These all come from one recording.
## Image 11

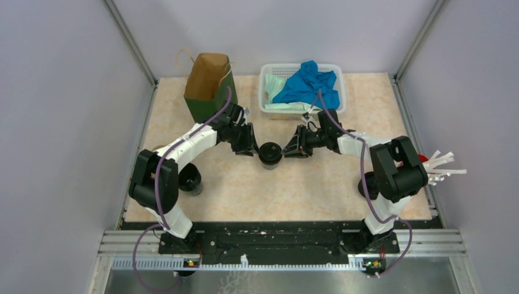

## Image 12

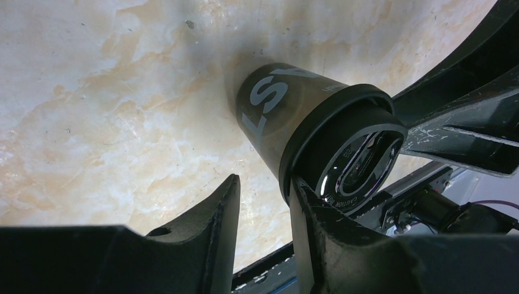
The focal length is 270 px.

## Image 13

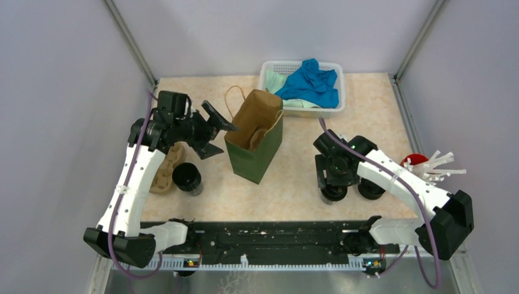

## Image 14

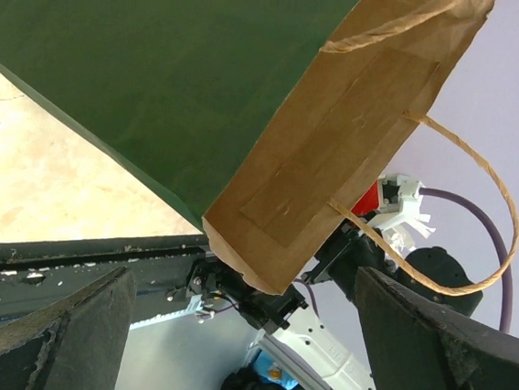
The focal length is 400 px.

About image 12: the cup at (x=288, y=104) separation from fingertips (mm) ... 47
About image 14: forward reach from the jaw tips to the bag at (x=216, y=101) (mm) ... 49
